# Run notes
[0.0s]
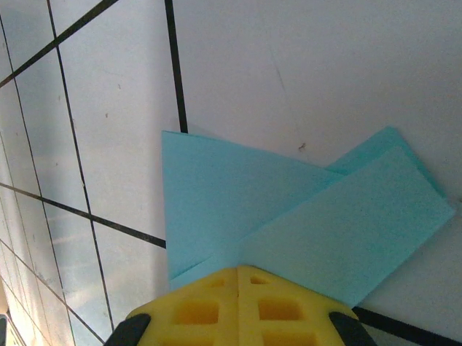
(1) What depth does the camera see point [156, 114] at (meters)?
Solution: 0.107 m.
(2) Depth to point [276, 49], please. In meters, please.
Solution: 0.070 m.
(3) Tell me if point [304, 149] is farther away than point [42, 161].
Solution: No.
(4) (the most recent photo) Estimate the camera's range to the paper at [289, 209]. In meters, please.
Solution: 0.076 m.
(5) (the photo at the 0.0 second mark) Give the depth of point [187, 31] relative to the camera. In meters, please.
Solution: 0.089 m.
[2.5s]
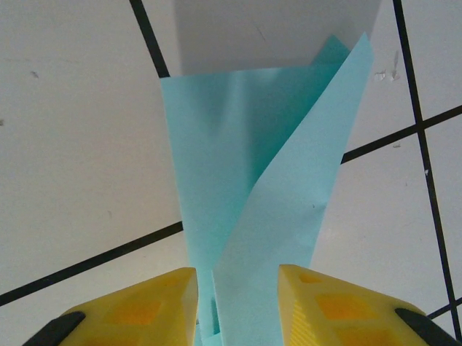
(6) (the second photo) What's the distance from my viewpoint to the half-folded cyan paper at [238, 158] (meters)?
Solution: 0.112 m.
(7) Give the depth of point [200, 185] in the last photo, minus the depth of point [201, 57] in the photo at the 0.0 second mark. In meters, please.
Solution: 0.025 m.
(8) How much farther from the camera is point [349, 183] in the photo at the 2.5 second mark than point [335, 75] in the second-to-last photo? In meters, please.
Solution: 0.065 m.
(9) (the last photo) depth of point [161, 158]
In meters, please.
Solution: 0.107 m.
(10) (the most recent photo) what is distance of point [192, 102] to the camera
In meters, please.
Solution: 0.106 m.
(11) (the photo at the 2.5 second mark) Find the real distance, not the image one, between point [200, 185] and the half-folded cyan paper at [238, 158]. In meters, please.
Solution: 0.018 m.
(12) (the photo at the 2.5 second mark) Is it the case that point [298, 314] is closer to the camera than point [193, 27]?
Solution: Yes.
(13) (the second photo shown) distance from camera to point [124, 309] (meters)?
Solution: 0.070 m.
